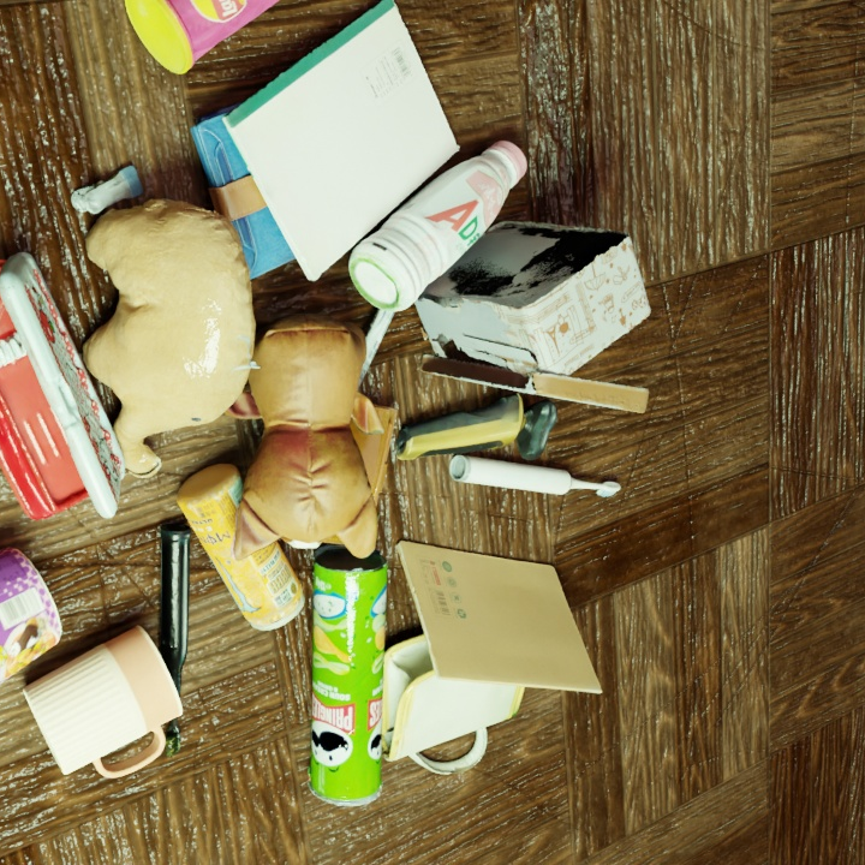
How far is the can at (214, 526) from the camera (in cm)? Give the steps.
Edges: (199, 471), (285, 625)
True size across the line of sight ≈ 15.1 cm
Size in the image = sqrt((285 - 199)^2 + (625 - 471)^2) = 176 px
Focal length ≈ 1100 px
Distance = focal length * true size / size in the image = 1100 * 15.1 / 176 = 94.4 cm
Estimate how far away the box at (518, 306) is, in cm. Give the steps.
Edges: (415, 307), (651, 307)
True size across the line of sight ≈ 20.9 cm
Size in the image = 651 - 415 = 236 px
Distance = focal length * true size / size in the image = 1100 * 20.9 / 236 = 97.4 cm
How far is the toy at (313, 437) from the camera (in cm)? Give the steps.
Edges: (308, 317), (307, 543)
True size across the line of sight ≈ 18.5 cm
Size in the image = sqrt((308 - 307)^2 + (543 - 317)^2) = 226 px
Distance = focal length * true size / size in the image = 1100 * 18.5 / 226 = 90.0 cm
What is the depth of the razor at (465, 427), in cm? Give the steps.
Edges: (401, 427), (553, 427)
True size across the line of sight ≈ 14.5 cm
Size in the image = 553 - 401 = 152 px
Distance = focal length * true size / size in the image = 1100 * 14.5 / 152 = 104.9 cm
